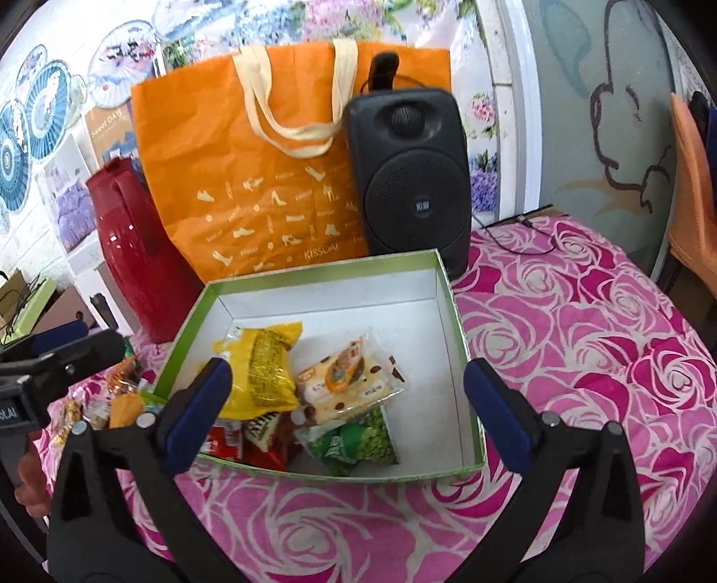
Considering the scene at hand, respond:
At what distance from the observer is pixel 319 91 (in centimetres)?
28.0

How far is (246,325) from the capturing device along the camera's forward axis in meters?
0.349

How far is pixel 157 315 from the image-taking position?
352 millimetres

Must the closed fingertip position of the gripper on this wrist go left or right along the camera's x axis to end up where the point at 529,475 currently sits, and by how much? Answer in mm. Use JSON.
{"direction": "right", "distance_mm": 45}

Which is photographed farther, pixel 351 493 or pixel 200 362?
pixel 200 362

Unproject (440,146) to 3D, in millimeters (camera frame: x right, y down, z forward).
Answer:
(92, -132, 234)

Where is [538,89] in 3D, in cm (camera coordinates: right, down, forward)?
(30.7, -30.6, 27.5)

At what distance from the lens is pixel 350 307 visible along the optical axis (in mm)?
327

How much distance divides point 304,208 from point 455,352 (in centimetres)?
25.1

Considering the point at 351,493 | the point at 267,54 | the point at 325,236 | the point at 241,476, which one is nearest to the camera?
the point at 351,493

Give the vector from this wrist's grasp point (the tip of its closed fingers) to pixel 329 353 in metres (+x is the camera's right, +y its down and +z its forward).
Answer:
(-0.019, 0.040, 0.157)

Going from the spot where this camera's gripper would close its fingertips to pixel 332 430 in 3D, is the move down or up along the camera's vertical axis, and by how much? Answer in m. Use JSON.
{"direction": "down", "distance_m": 0.068}

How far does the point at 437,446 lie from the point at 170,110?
16.54 inches

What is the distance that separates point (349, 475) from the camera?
0.586ft

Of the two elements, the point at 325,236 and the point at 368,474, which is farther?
the point at 325,236

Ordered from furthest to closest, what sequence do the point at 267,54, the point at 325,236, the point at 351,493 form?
the point at 325,236, the point at 267,54, the point at 351,493

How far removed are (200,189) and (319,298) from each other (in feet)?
0.669

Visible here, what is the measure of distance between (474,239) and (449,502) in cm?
35.3

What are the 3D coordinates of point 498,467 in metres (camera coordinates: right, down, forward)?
(0.118, 0.145, 0.154)

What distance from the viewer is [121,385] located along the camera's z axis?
25.2 centimetres

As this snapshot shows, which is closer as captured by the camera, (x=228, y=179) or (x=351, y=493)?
(x=351, y=493)

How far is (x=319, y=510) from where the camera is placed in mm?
160

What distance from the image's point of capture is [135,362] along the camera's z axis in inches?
11.65

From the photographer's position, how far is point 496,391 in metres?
0.077

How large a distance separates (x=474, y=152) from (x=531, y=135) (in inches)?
4.30

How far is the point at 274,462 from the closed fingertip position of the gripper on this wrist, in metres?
0.114

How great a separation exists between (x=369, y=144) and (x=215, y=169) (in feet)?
0.620
